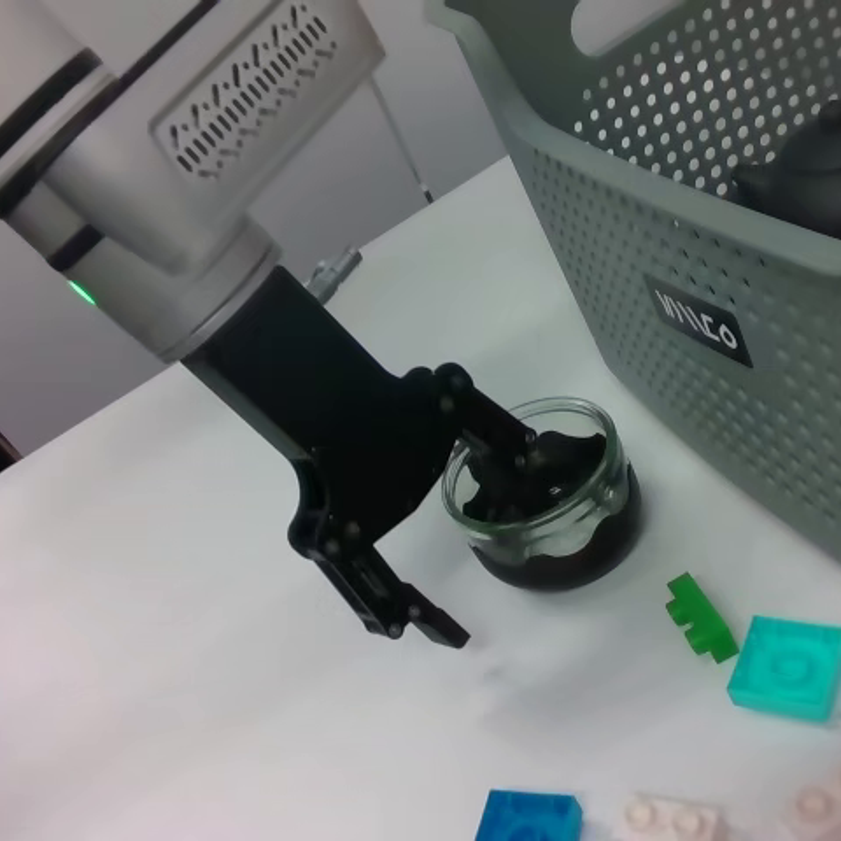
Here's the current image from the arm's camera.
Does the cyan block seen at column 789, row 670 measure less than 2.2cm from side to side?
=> No.
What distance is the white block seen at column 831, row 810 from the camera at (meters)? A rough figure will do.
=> 0.32
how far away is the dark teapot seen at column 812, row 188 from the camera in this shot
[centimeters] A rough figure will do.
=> 49
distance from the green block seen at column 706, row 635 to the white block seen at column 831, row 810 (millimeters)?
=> 74
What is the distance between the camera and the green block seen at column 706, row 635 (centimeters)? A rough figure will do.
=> 38
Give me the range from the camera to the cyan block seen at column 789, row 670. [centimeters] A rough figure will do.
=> 35
